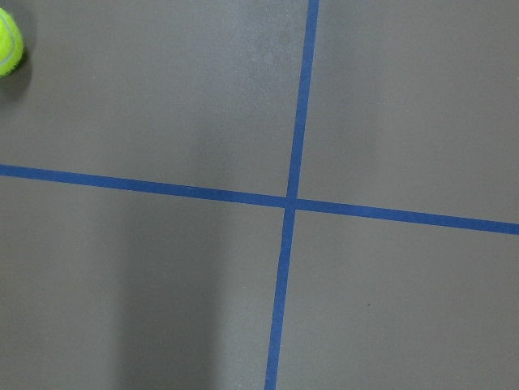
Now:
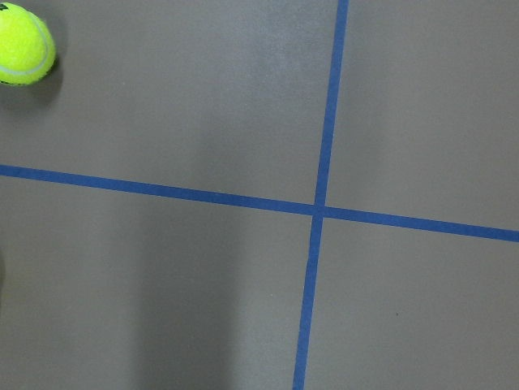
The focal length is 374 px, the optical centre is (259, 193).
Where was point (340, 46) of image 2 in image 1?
[312, 39]
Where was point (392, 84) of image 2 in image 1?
[363, 76]
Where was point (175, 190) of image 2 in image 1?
[147, 184]
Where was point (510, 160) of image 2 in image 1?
[479, 151]
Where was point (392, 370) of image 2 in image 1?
[364, 359]
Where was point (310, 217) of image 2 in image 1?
[282, 209]
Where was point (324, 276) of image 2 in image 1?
[297, 268]
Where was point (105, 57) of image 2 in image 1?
[74, 50]
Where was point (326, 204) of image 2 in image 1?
[298, 196]
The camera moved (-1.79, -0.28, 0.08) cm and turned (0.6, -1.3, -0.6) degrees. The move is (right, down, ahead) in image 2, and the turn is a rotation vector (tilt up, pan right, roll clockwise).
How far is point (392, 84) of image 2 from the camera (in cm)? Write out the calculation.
Same point in image 1: (363, 76)
Lens distortion: small
Corrected for the turn = (363, 76) rotated by (-0.6, 1.3, 0.6) degrees = (373, 81)
Disparity in x = 373 - 392 = -19 px
Pixels from centre = 373 - 259 = 114 px
Depth = (focal length × move right - pixels from centre × move ahead) / disparity = (374 × (-1.79) - 114 × 0.08) / (-19) = (-669.46 - 9.12) / (-19) = -678.58 / (-19) = 35.7 cm
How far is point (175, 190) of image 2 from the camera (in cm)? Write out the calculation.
Same point in image 1: (147, 184)
Lens distortion: small
Corrected for the turn = (147, 184) rotated by (-0.6, 1.3, 0.6) degrees = (156, 187)
Disparity in x = 156 - 175 = -19 px
Pixels from centre = 156 - 259 = -103 px
Depth = (focal length × move right - pixels from centre × move ahead) / disparity = (374 × (-1.79) - (-103) × 0.08) / (-19) = (-669.46 - (-8.24)) / (-19) = -661.22 / (-19) = 34.8 cm
